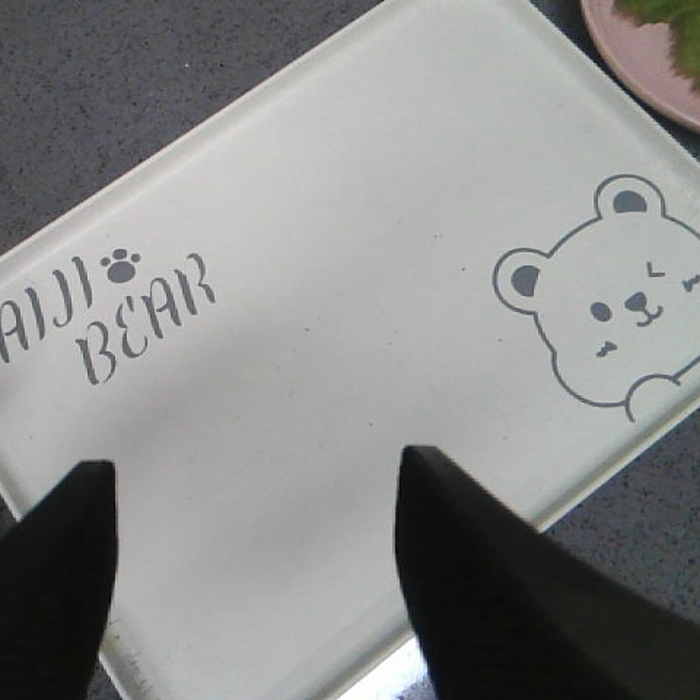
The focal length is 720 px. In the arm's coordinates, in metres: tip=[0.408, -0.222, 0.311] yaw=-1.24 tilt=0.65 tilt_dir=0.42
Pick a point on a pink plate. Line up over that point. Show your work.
Pink plate: pixel (638, 51)
Where the gripper would land: (273, 509)
Error right in the picture ≈ 0.199 m
Error up in the picture ≈ 0.243 m
Picture right, in the arm's axes = (cos(yaw), sin(yaw)) = (cos(-1.24), sin(-1.24)) = (0.325, -0.946)
Picture up, in the arm's axes = (-sin(yaw), cos(yaw)) = (0.946, 0.325)
Move = error right × picture right + error up × picture up = 0.199 × (0.325, -0.946) + 0.243 × (0.946, 0.325) = (0.295, -0.109) m
New position = tip + move = (0.408, -0.222) + (0.295, -0.109) = (0.703, -0.331) m
Distance to move = √(0.295² + (-0.109)²) = 0.314 m
Already lined up (within 0.02 m)? 0.314 ≥ 0.02, so no
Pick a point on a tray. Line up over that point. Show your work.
Tray: pixel (401, 248)
Where the gripper would land: (273, 509)
Error right in the picture ≈ 0.068 m
Error up in the picture ≈ 0.132 m
Picture right, in the arm's axes = (cos(yaw), sin(yaw)) = (cos(-1.24), sin(-1.24)) = (0.325, -0.946)
Picture up, in the arm's axes = (-sin(yaw), cos(yaw)) = (0.946, 0.325)
Move = error right × picture right + error up × picture up = 0.068 × (0.325, -0.946) + 0.132 × (0.946, 0.325) = (0.147, -0.021) m
New position = tip + move = (0.408, -0.222) + (0.147, -0.021) = (0.555, -0.243) m
Distance to move = √(0.147² + (-0.021)²) = 0.148 m
Already lined up (within 0.02 m)? 0.148 ≥ 0.02, so no
